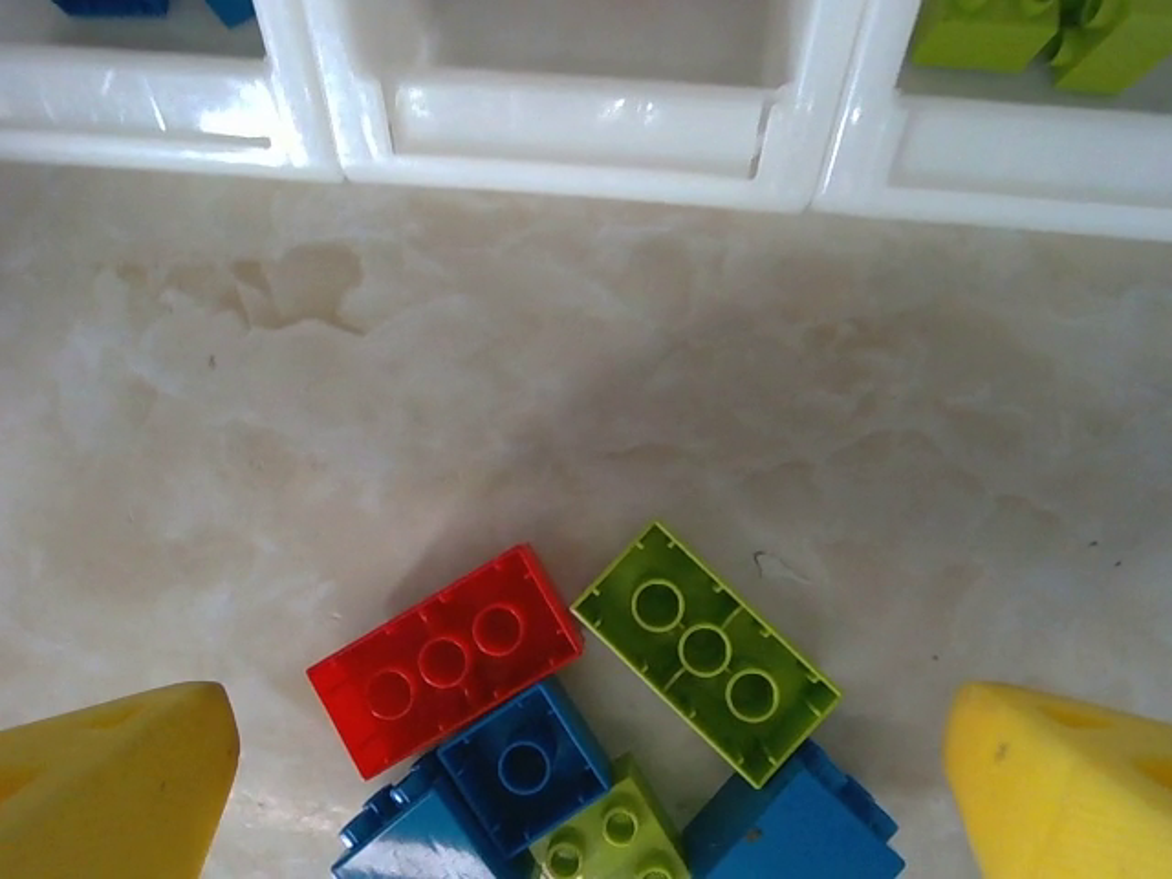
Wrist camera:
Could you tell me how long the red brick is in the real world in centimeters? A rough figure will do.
7 cm.
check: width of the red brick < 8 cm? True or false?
True.
